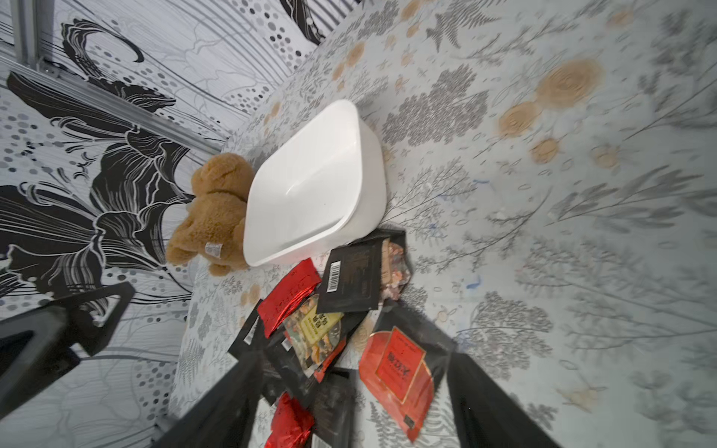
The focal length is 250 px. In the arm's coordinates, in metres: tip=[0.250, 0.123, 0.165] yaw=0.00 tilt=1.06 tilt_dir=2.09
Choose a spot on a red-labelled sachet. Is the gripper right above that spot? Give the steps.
Red-labelled sachet: pixel (300, 282)
Going straight down, the gripper lands at: (484, 352)
Offset right in the picture ≈ -0.221 m
Offset up in the picture ≈ 0.075 m
Picture right, in the arm's axes = (cos(yaw), sin(yaw)) = (cos(0.00), sin(0.00)) = (1.000, 0.000)
Picture up, in the arm's axes = (-sin(yaw), cos(yaw)) = (0.000, 1.000)
Move = offset right × picture right + offset up × picture up = -0.221 × (1.000, 0.000) + 0.075 × (0.000, 1.000) = (-0.221, 0.075) m
Goal = tip + move = (0.250, 0.123) + (-0.221, 0.075) = (0.029, 0.198) m
Distance to move = √((-0.221)² + 0.075²) = 0.233 m
Lined up (within 0.02 m)? 0.233 ≥ 0.02, so no
